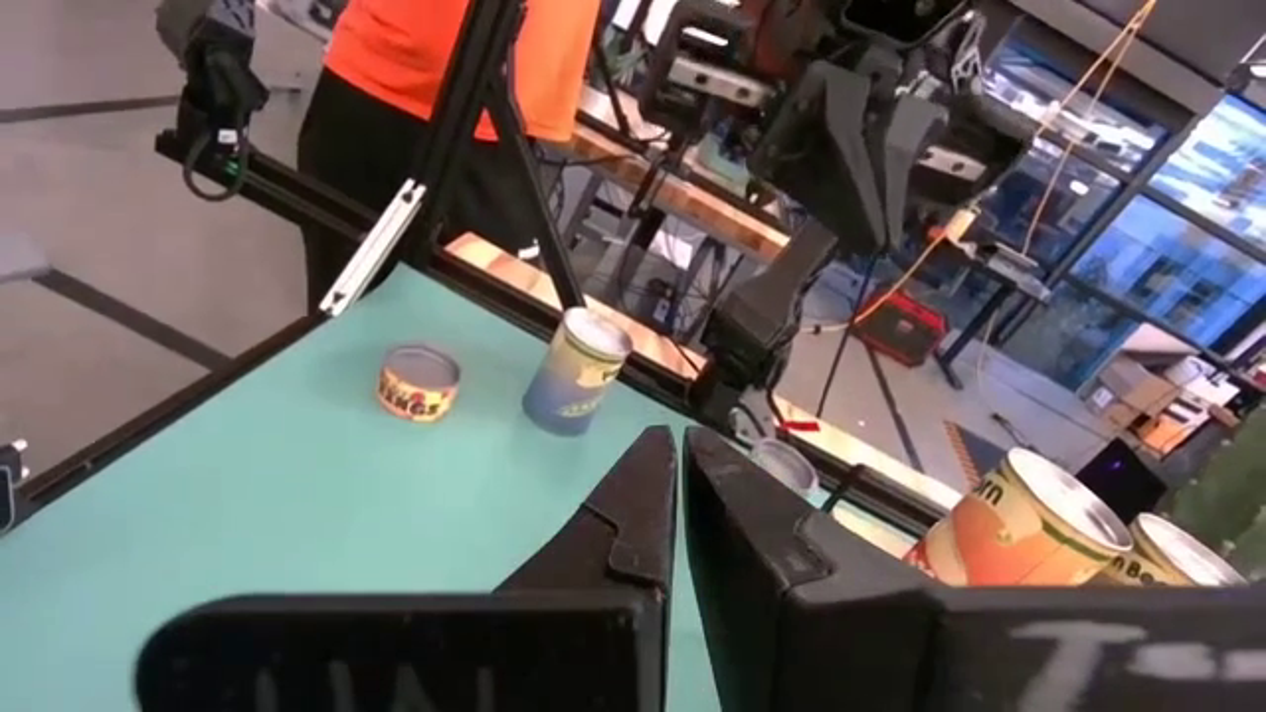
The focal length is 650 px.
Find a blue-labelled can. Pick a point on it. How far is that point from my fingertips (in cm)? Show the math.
Where the fingertips would meet: at (692, 463), depth ≈ 10.9 cm
Blue-labelled can: at (590, 345), depth ≈ 55.2 cm
Ahead = object depth − fingertip depth = 55.2 − 10.9 = 44.3 cm
Right of the fingertips ≈ -4.4 cm
Down from the fingertips ≈ -2.6 cm
Distance = √(ahead² + right² + down²) = √(44.3² + (-4.4)² + (-2.6)²) = 44.6 cm
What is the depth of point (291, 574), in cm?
36.7
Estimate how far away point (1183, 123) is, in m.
3.816
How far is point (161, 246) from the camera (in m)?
1.873
